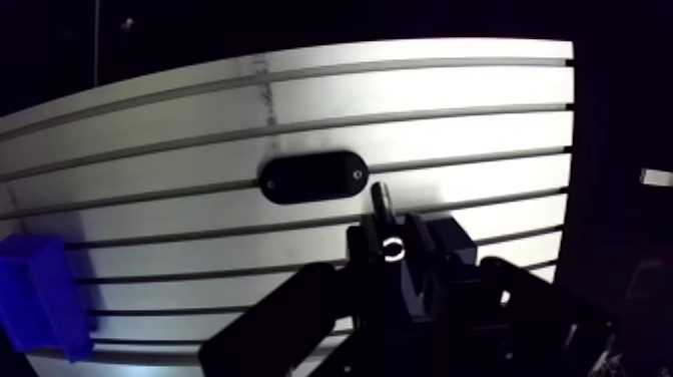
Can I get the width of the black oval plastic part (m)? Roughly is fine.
0.04 meters.
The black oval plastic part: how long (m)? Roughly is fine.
0.10 meters.
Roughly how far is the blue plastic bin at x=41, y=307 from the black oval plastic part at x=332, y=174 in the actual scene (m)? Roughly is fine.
0.45 meters.
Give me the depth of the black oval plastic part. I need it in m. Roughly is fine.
0.37 meters.
